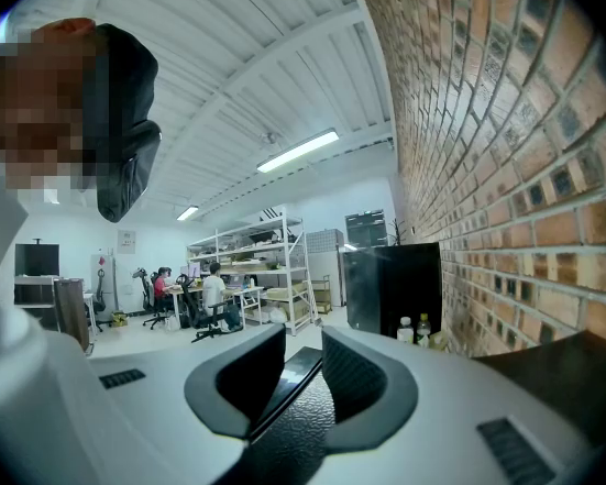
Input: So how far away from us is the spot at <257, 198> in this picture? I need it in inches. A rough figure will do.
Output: 144 in
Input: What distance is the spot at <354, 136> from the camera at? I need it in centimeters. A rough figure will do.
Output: 218 cm
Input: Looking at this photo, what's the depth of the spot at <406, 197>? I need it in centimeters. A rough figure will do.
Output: 206 cm
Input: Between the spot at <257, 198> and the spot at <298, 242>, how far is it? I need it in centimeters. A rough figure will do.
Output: 150 cm
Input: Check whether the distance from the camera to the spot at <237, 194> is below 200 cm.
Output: No
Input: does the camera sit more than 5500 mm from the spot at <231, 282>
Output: No
